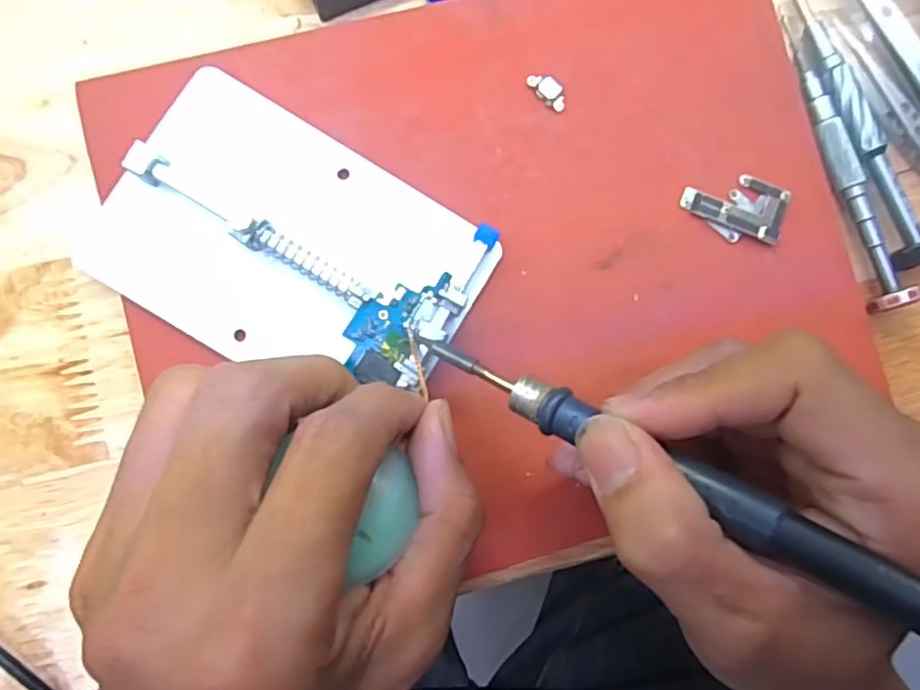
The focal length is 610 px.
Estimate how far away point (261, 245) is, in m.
0.19
